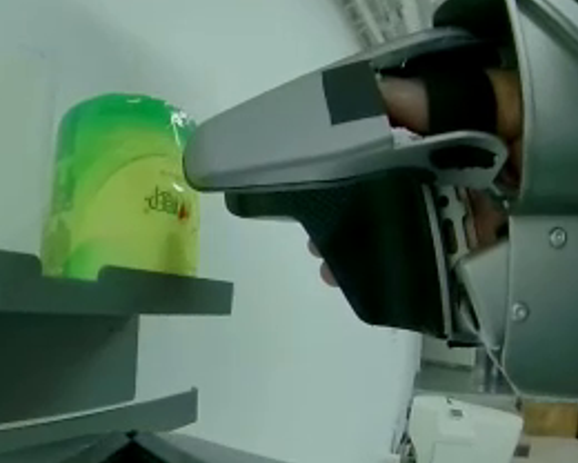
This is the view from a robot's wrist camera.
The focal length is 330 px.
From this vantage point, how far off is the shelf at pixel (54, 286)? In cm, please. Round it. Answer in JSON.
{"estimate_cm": 9}

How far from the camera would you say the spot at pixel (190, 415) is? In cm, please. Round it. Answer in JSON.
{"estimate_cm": 17}

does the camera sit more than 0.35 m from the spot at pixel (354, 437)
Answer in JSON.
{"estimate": true}

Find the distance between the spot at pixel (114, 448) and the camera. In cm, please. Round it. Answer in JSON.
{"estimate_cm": 8}

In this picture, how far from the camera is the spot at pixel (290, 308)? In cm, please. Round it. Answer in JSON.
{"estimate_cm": 48}

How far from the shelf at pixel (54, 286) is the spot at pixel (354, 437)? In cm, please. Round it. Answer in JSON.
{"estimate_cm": 91}

